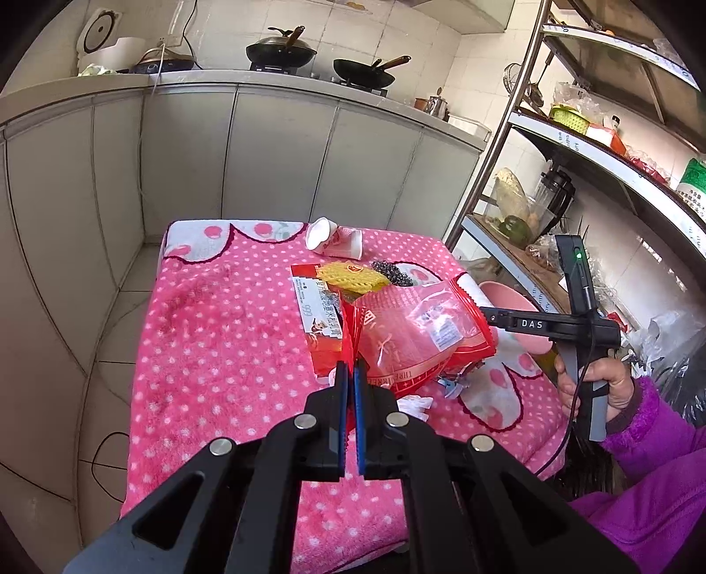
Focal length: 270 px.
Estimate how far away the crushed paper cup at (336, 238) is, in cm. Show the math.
Physical size ~ 9.1 cm
Edges: (306, 232), (362, 244)
Size in pixels = sqrt((362 - 306)**2 + (244 - 232)**2) = 57 px
Depth = focal length * physical size / size in pixels = 270 * 9.1 / 57 = 43.1 cm
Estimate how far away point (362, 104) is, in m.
0.87
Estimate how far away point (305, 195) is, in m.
1.10
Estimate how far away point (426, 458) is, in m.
0.06
